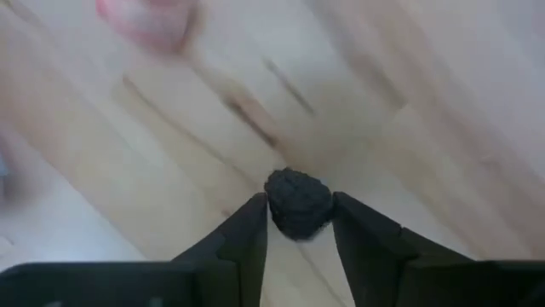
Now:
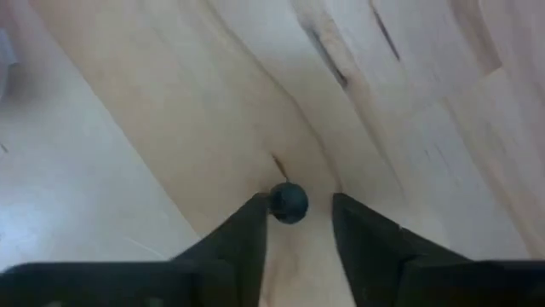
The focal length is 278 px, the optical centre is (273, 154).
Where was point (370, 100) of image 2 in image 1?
[298, 152]
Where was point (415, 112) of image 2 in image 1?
[340, 155]
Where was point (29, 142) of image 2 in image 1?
[27, 235]
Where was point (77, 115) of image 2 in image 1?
[61, 207]
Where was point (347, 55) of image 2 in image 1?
[269, 119]
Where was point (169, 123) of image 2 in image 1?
[135, 201]
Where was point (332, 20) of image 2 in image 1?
[249, 94]
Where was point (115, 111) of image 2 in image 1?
[90, 198]
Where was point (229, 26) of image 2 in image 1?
[166, 114]
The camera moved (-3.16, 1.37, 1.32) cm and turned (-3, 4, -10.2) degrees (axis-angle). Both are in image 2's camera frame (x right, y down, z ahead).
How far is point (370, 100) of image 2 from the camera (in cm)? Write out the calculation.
In image 1: (298, 152)
Lens distortion: small
Without the rotation = (298, 152) rotated by (3, -4, 10.2) degrees = (280, 140)
Parallax in x = 280 - 370 = -90 px
Pixels from centre = 280 - 273 = 7 px
Depth = (focal length * move right - pixels from centre * move ahead) / parallax = (278 * (-3.16) - 7 * 1.32) / (-90) = (-878.48 - 9.24) / (-90) = -887.72 / (-90) = 9.9 cm
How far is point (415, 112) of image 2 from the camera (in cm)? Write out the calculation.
In image 1: (340, 155)
Lens distortion: small
Without the rotation = (340, 155) rotated by (3, -4, 10.2) degrees = (320, 151)
Parallax in x = 320 - 415 = -95 px
Pixels from centre = 320 - 273 = 47 px
Depth = (focal length * move right - pixels from centre * move ahead) / parallax = (278 * (-3.16) - 47 * 1.32) / (-95) = (-878.48 - 62.04) / (-95) = -940.52 / (-95) = 9.9 cm
